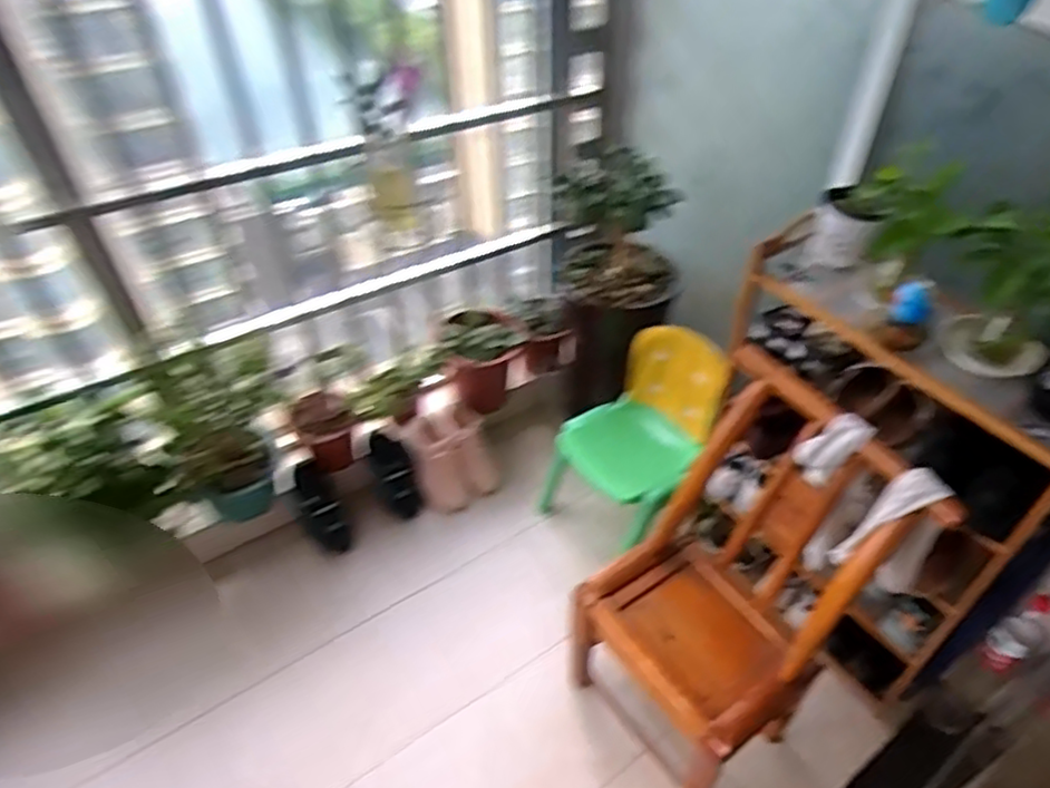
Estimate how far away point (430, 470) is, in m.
1.735
